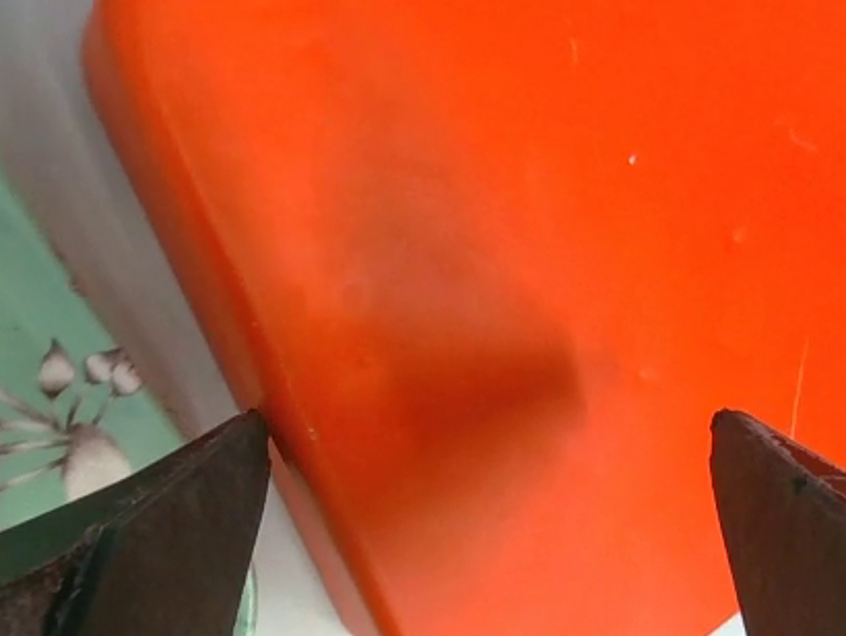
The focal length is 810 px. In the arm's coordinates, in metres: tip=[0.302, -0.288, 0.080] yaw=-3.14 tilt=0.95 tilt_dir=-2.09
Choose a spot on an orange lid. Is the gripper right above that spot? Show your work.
Orange lid: pixel (518, 139)
Where the gripper would land: (470, 427)
Offset right in the picture ≈ 0.009 m
Offset up in the picture ≈ 0.054 m
Picture right, in the arm's axes = (cos(yaw), sin(yaw)) = (cos(-3.14), sin(-3.14)) = (-1.000, -0.002)
Picture up, in the arm's axes = (-sin(yaw), cos(yaw)) = (0.002, -1.000)
Move = offset right · picture right + offset up · picture up = 0.009 · (-1.000, -0.002) + 0.054 · (0.002, -1.000) = (-0.009, -0.054) m
Goal = tip + move = (0.302, -0.288) + (-0.009, -0.054) = (0.293, -0.342) m
Distance to move = √((-0.009)² + (-0.054)²) = 0.055 m
Lined up (within 0.02 m)? 0.055 ≥ 0.02, so no
